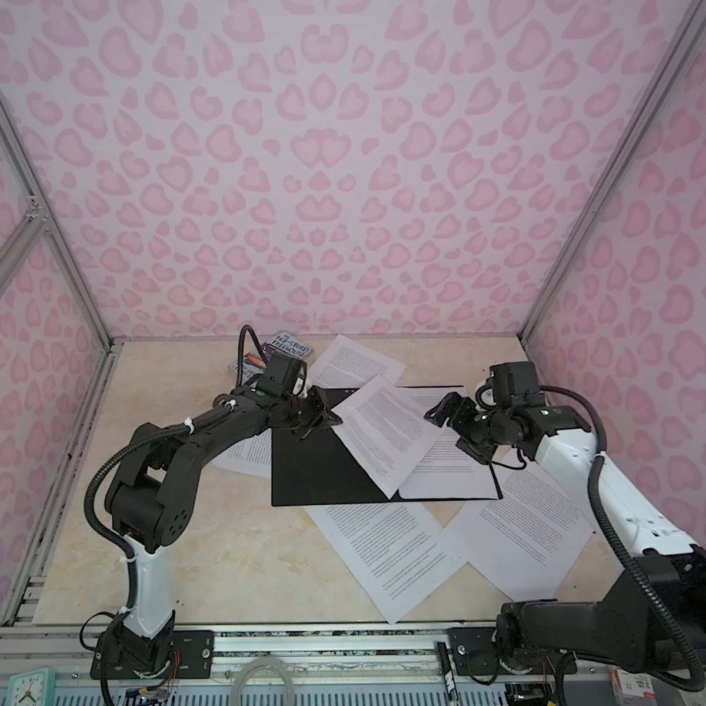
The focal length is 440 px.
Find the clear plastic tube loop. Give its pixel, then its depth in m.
(290, 700), 0.701 m
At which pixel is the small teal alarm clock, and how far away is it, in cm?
(37, 687), 70.2 cm
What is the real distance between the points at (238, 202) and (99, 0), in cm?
39.3
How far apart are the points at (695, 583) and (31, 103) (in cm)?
119.9
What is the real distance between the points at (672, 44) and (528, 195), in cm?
30.0
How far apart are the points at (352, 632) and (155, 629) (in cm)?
35.0
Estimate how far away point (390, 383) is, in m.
1.135
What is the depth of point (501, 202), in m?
0.972
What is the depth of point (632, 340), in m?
0.903
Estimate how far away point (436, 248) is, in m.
1.066
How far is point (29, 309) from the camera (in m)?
0.941
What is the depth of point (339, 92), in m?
0.821
